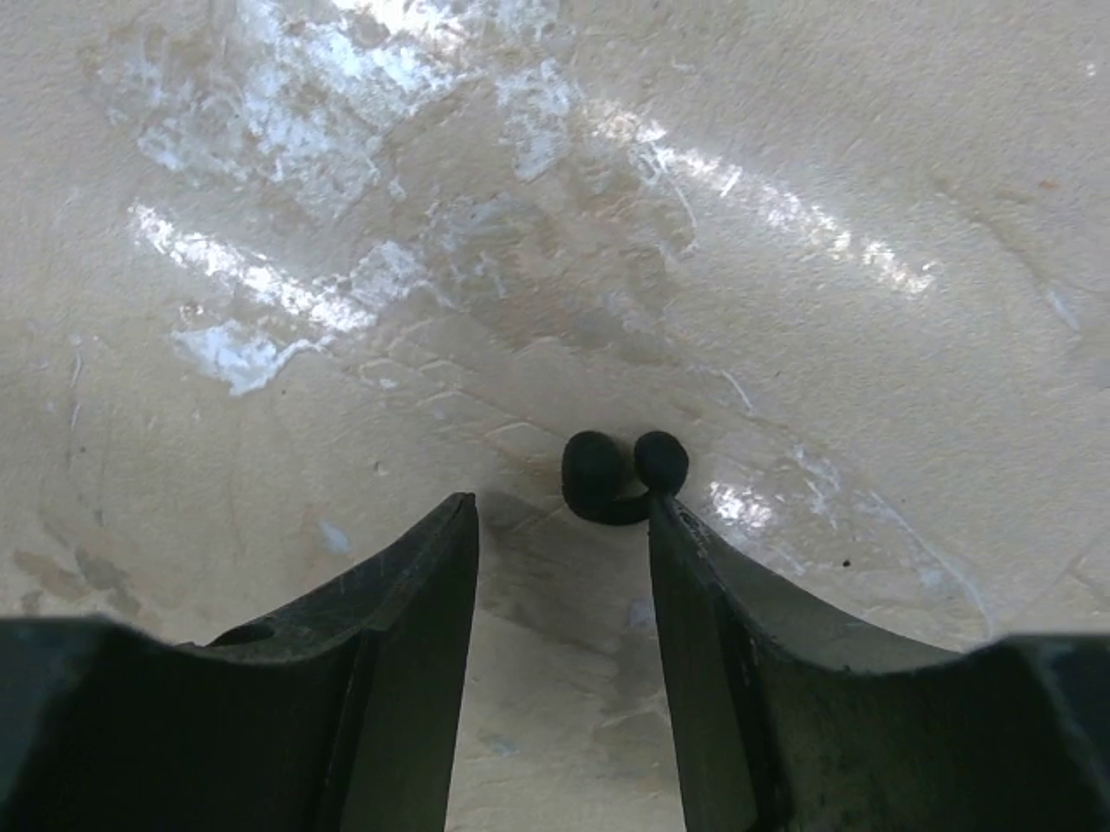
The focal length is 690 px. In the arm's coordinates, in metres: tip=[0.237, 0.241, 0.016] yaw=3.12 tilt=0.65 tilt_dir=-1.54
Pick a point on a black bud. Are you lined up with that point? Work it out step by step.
Black bud: at (594, 472)
Going straight down, the gripper lands at: (563, 502)
Gap right in the image ~ 0.007 m
Gap up in the image ~ 0.007 m
Image right, in the arm's axes = (cos(yaw), sin(yaw)) = (cos(3.12), sin(3.12)) = (-1.000, 0.022)
Image up, in the arm's axes = (-sin(yaw), cos(yaw)) = (-0.022, -1.000)
Move = gap right * image right + gap up * image up = 0.007 * (-1.000, 0.022) + 0.007 * (-0.022, -1.000) = (-0.007, -0.007) m
Goal = tip + move = (0.237, 0.241) + (-0.007, -0.007) = (0.230, 0.234) m
Length of the move = sqrt((-0.007)**2 + (-0.007)**2) = 0.010 m
Lined up (within 0.02 m)? 0.010 < 0.02, so yes
